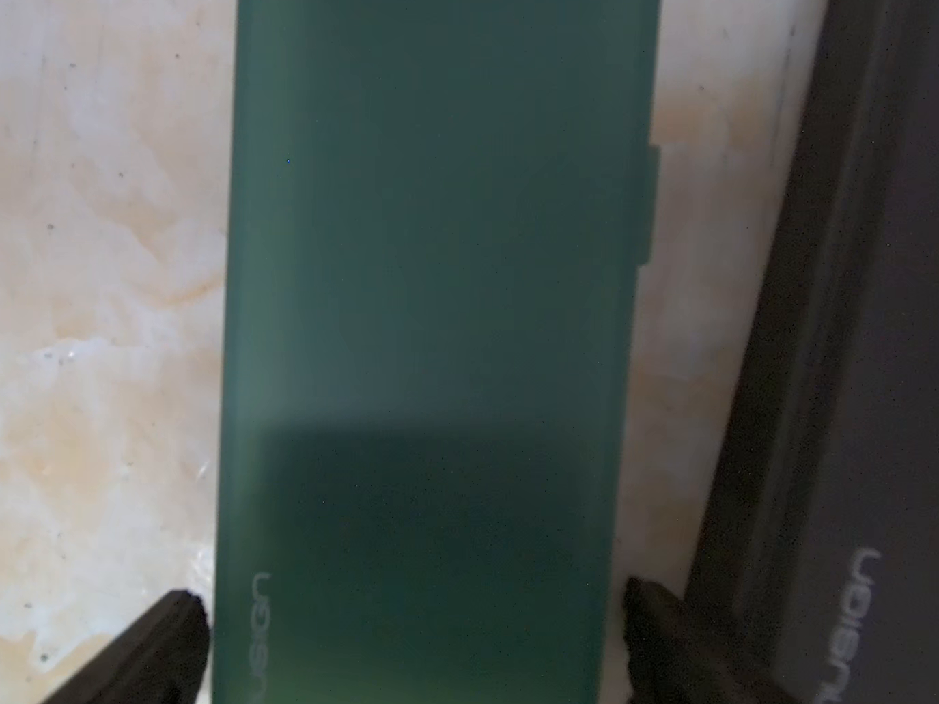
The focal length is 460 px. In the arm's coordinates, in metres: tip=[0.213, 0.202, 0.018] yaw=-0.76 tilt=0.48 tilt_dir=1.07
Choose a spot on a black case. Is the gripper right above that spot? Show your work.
Black case: at (875, 569)
Going straight down, the gripper lands at: (416, 598)
Gap right in the picture ~ 0.075 m
Gap up in the picture ~ 0.021 m
Picture right, in the arm's axes = (cos(yaw), sin(yaw)) = (cos(-0.76), sin(-0.76)) = (0.725, -0.689)
Picture up, in the arm's axes = (-sin(yaw), cos(yaw)) = (0.689, 0.725)
Move = gap right * picture right + gap up * picture up = 0.075 * (0.725, -0.689) + 0.021 * (0.689, 0.725) = (0.069, -0.036) m
Target = tip + move = (0.213, 0.202) + (0.069, -0.036) = (0.282, 0.166) m
Distance to move = sqrt(0.069**2 + (-0.036)**2) = 0.078 m
Lined up (within 0.02 m)? 0.078 >= 0.02, so no
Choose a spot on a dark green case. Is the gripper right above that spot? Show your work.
Dark green case: at (442, 162)
Going straight down, the gripper lands at: (416, 598)
Gap right in the picture ~ 0.007 m
Gap up in the picture ~ 0.084 m
Picture right, in the arm's axes = (cos(yaw), sin(yaw)) = (cos(-0.76), sin(-0.76)) = (0.725, -0.689)
Picture up, in the arm's axes = (-sin(yaw), cos(yaw)) = (0.689, 0.725)
Move = gap right * picture right + gap up * picture up = 0.007 * (0.725, -0.689) + 0.084 * (0.689, 0.725) = (0.063, 0.056) m
Target = tip + move = (0.213, 0.202) + (0.063, 0.056) = (0.276, 0.258) m
Distance to move = sqrt(0.063**2 + 0.056**2) = 0.084 m
Lined up (within 0.02 m)? 0.084 >= 0.02, so no
